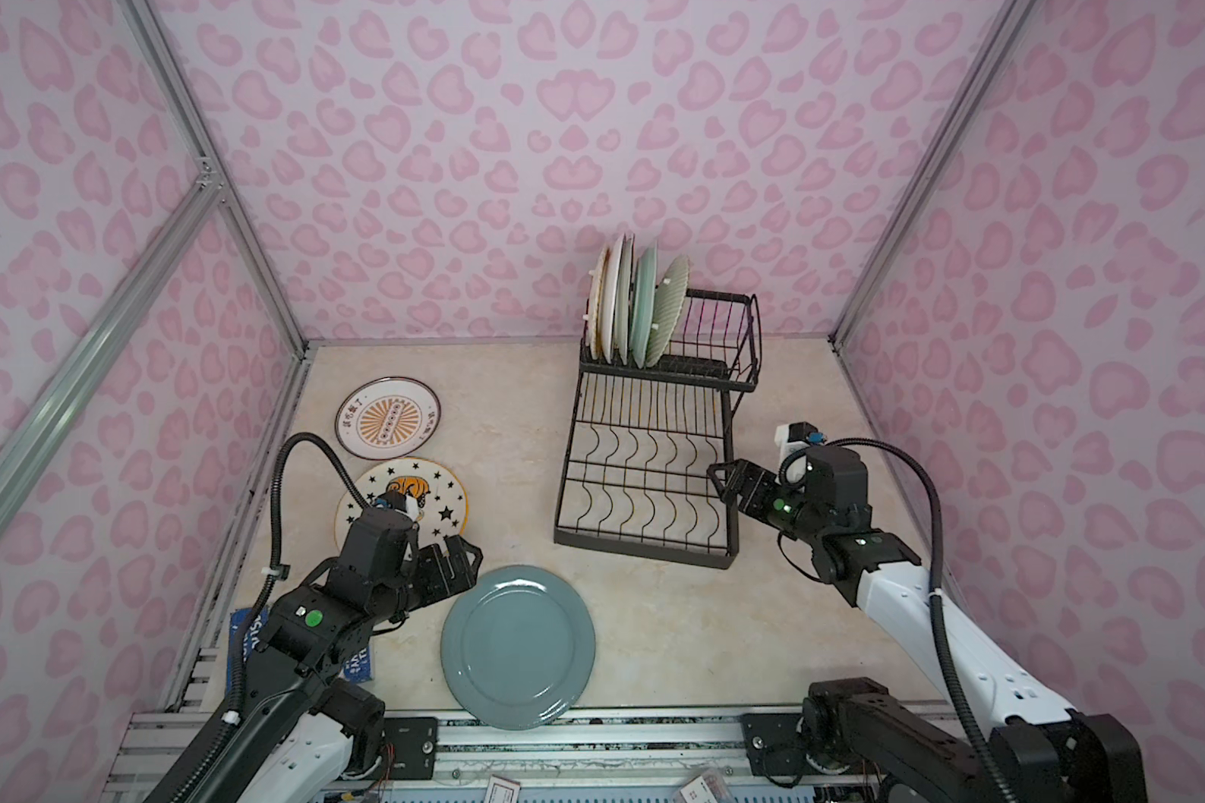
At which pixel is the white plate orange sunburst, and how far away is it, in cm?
(380, 417), 109.4 cm
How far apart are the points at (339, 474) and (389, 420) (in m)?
0.404
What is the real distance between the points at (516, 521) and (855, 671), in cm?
54.5
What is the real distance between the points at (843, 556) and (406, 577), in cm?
48.2
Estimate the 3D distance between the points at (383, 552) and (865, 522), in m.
0.535
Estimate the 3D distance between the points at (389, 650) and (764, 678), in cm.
54.0
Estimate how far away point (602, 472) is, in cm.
99.3
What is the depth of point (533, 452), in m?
1.050
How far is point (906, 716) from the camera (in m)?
0.585
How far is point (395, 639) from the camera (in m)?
0.842
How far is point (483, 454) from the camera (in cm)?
105.0
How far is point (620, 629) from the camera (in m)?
0.848
